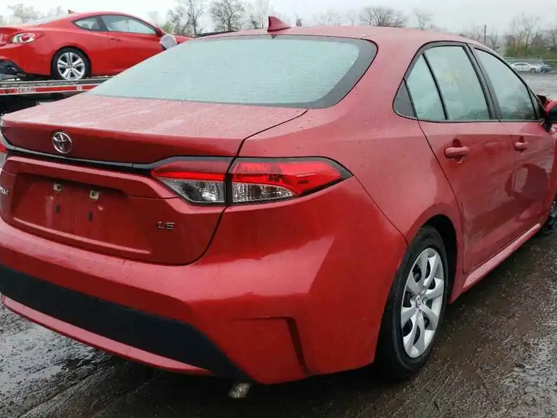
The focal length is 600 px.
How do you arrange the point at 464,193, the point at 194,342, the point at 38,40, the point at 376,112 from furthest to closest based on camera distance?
the point at 38,40 > the point at 464,193 > the point at 376,112 > the point at 194,342

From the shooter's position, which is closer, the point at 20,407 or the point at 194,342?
the point at 194,342

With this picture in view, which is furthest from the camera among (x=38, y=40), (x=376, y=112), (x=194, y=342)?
(x=38, y=40)

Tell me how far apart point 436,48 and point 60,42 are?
8419 millimetres

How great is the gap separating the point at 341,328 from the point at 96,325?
3.15 feet

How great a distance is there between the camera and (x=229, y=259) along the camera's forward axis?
6.94 feet

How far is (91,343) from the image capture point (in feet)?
7.88

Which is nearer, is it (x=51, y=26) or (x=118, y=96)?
(x=118, y=96)

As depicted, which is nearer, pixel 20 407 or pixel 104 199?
pixel 104 199

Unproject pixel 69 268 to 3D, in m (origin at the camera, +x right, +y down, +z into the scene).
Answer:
(-0.81, 0.23, 2.36)

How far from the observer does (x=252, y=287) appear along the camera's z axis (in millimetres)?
2097

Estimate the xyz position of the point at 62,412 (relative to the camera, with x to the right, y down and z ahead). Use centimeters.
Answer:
(-96, 91, 268)

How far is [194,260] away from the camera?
214cm

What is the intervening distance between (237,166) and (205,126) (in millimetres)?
253

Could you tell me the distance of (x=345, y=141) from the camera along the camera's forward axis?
2334 mm

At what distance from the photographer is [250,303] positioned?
6.87 feet

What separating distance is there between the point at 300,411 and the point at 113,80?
1978 mm

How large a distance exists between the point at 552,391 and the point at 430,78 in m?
1.67

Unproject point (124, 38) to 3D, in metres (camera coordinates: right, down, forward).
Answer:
(-2.73, -3.04, 10.93)

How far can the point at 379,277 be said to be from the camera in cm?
240

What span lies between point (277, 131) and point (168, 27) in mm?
71195

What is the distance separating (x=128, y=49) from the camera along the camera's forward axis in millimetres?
10976

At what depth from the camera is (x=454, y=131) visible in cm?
303
